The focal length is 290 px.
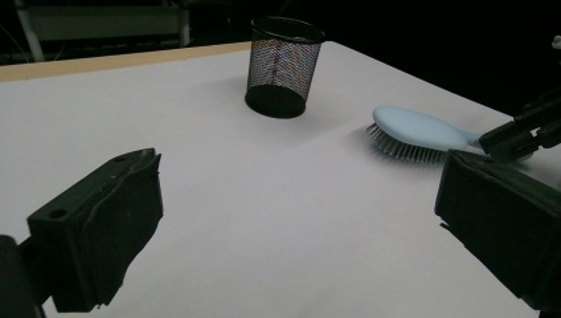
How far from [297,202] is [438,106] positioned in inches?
14.51

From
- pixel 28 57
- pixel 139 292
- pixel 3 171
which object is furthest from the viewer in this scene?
pixel 28 57

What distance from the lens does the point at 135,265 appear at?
185 millimetres

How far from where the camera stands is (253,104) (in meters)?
0.363

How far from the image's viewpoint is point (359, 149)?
341 millimetres

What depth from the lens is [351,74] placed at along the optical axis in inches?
21.10

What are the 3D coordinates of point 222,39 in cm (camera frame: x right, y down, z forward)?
(-23.7, -49.4, 117.7)

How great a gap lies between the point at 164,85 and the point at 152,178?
0.336 metres

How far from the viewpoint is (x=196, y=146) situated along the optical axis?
0.291 m

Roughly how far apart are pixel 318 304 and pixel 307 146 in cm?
17.7

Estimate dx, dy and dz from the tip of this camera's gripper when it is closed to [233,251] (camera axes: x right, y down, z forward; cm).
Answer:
(-4.4, 6.4, 9.4)

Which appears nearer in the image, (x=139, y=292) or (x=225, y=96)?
(x=139, y=292)

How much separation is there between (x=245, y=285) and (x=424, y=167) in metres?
0.251

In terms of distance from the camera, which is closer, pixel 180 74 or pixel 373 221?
pixel 373 221

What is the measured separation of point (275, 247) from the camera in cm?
21.5

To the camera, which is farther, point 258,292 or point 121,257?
point 258,292

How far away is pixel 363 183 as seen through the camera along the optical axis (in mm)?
292

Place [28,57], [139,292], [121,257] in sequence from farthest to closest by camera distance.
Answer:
[28,57] > [139,292] > [121,257]

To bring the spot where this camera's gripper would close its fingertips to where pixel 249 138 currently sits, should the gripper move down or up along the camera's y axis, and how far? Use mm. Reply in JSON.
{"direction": "up", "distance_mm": 25}

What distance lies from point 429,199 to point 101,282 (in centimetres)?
29.7

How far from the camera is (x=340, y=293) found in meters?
0.195

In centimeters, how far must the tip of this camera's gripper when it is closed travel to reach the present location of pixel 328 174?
18.7

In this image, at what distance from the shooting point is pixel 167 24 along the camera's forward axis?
167.2cm

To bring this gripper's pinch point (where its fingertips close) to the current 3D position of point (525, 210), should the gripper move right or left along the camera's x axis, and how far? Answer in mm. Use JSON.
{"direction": "right", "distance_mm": 48}

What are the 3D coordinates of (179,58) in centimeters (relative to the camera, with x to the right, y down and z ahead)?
(-17.0, -16.9, 48.1)

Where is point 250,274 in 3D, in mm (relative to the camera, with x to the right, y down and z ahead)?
(-20, 78, 194)

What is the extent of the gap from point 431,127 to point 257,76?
211 mm
